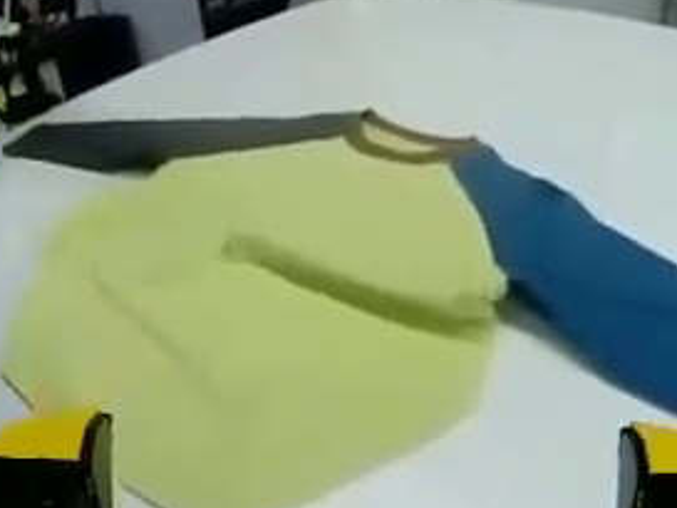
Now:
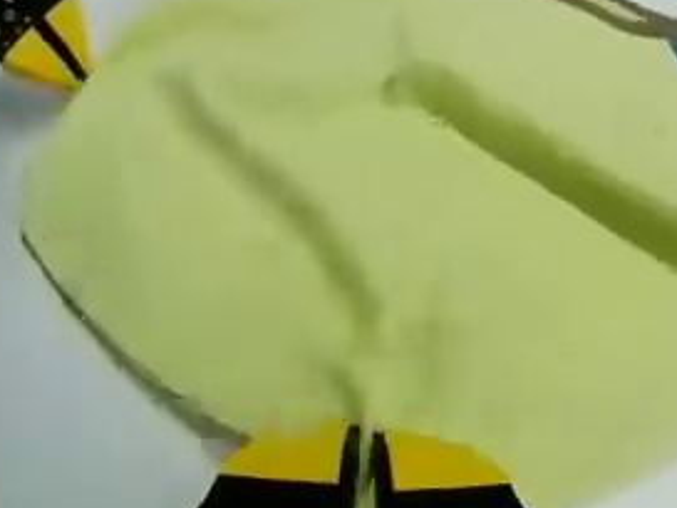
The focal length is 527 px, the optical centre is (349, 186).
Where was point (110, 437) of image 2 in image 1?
hidden
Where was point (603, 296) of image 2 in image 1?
[362, 356]
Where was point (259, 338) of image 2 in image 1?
[157, 409]
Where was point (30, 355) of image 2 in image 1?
hidden
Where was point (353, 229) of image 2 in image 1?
[206, 343]
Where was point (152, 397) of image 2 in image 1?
hidden
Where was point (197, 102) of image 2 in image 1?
[110, 280]
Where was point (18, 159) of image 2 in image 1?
[2, 329]
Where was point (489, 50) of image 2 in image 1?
[297, 211]
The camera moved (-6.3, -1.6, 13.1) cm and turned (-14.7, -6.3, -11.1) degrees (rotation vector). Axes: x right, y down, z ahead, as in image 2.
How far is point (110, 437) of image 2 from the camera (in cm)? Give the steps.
In image 1: hidden, so can't triangulate
Estimated depth: about 13.7 cm
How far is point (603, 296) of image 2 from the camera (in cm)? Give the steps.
In image 1: (362, 356)
Lens distortion: too large to triangulate
Estimated depth: about 17.1 cm
